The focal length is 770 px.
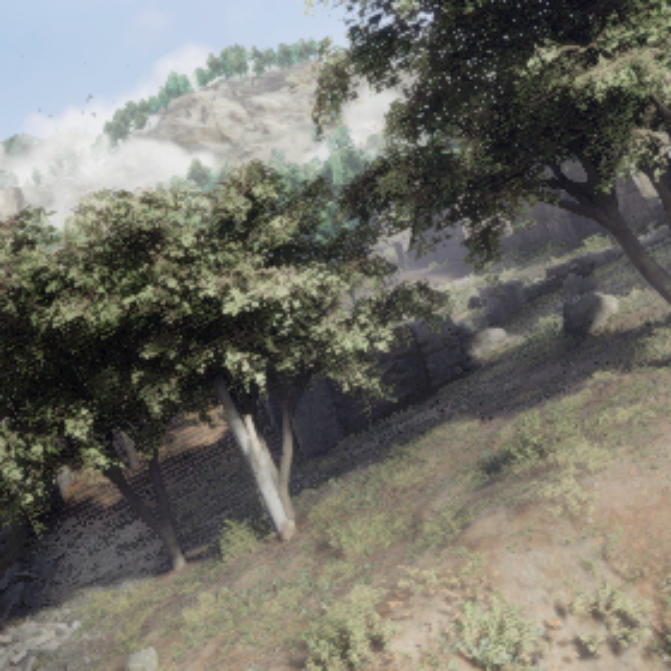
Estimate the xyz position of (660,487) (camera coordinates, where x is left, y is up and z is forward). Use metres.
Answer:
(-5.11, -2.49, 13.72)

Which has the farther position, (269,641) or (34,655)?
(34,655)

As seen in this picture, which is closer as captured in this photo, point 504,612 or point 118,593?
point 504,612

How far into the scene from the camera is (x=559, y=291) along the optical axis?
33681mm

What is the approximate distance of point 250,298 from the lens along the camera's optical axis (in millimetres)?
15436

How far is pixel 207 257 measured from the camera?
17158mm

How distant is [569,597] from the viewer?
1254 centimetres

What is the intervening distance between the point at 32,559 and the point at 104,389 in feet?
37.1

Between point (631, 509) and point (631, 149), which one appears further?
point (631, 149)

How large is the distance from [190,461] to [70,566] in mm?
8220

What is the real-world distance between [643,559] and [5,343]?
42.1 ft

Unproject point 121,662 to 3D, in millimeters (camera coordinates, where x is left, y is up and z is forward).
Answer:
(4446, -6700, 15193)

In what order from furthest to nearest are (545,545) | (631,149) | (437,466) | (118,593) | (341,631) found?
1. (118,593)
2. (437,466)
3. (631,149)
4. (545,545)
5. (341,631)

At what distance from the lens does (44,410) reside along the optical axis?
1684 cm

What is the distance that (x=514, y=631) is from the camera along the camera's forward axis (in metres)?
11.9

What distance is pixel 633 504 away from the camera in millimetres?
13519

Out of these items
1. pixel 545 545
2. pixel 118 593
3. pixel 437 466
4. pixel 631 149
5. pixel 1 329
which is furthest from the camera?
pixel 118 593

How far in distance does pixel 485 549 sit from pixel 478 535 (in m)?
0.51

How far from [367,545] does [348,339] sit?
4.59 m

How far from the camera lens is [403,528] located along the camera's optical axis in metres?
15.6

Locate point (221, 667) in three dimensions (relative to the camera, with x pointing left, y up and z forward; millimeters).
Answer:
(2035, -5705, 13072)

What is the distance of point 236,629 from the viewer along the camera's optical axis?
14269 mm

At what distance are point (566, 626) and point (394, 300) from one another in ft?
24.2
